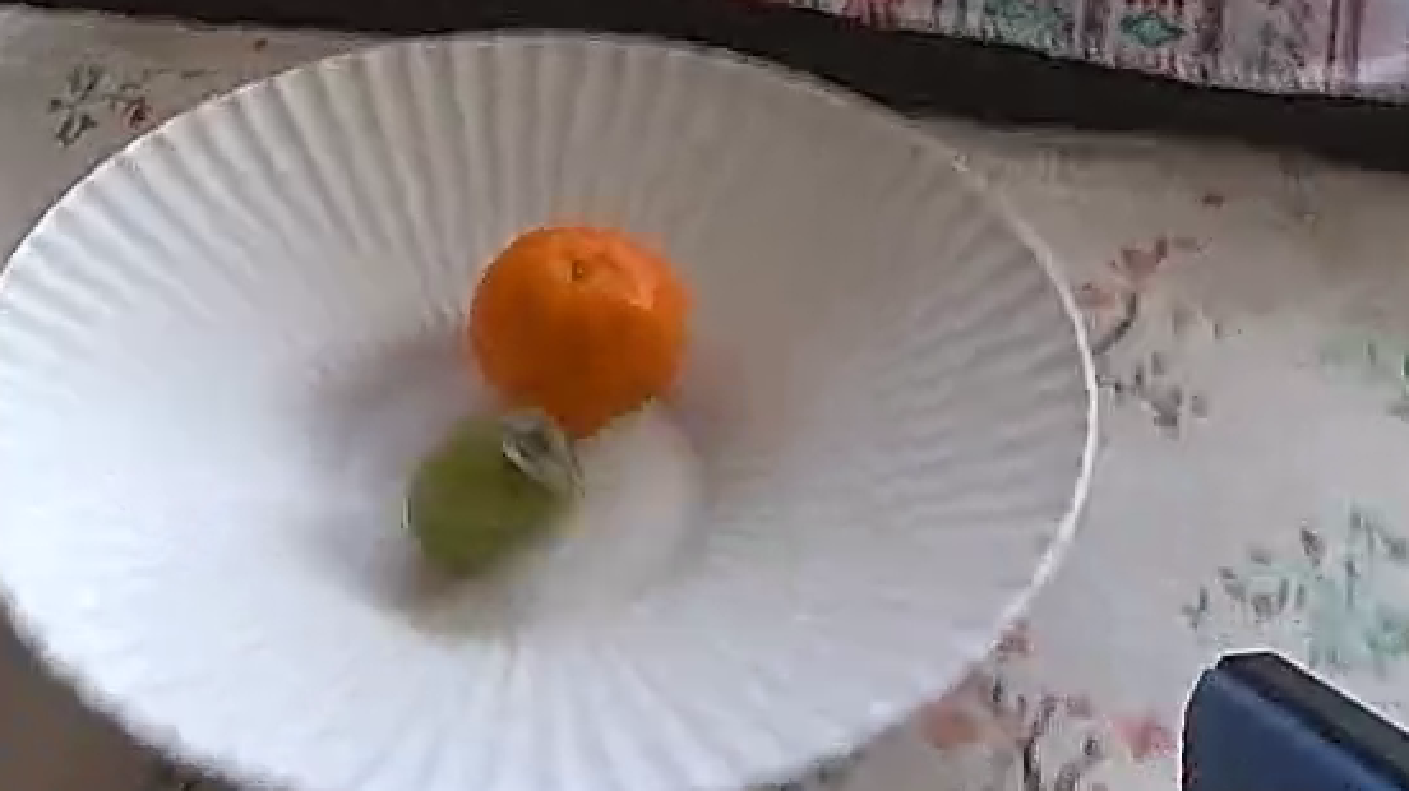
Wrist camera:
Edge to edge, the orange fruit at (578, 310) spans 0.042 metres.
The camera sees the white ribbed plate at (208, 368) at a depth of 0.377 metres.
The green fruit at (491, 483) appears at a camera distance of 0.347 metres.
